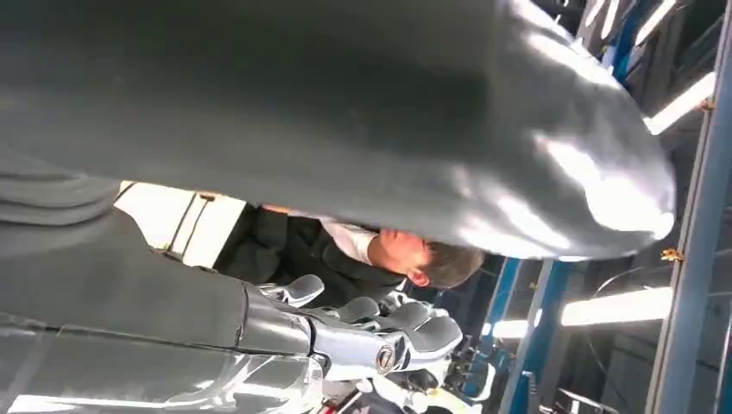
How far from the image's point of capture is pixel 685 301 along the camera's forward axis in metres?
2.055

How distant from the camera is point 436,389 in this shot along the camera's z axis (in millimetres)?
1963

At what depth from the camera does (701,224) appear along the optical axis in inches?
85.29

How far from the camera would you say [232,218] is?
77.1 cm

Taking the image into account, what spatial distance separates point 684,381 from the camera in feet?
6.368

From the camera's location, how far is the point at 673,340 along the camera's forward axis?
2004mm

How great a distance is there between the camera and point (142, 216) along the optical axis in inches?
20.74
